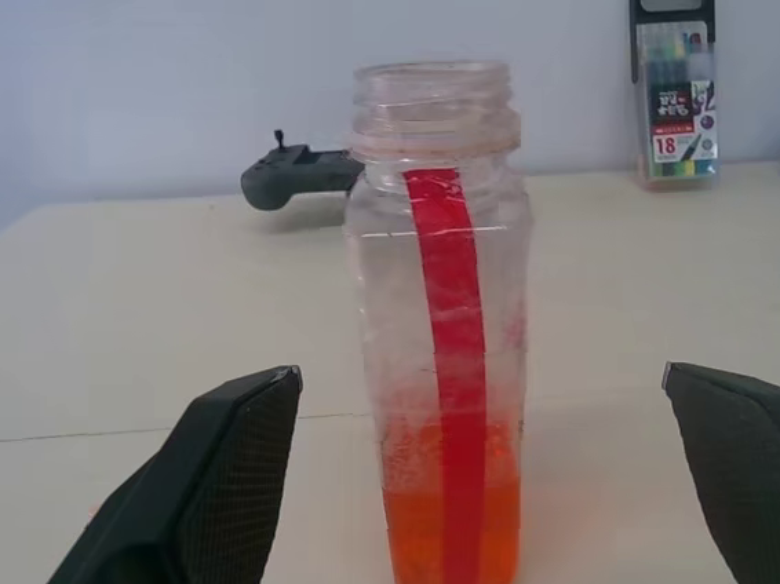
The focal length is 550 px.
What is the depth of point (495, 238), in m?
0.119
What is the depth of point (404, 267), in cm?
11.8
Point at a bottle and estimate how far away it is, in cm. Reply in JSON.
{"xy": [438, 219], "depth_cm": 11.6}
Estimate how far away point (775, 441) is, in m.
0.070
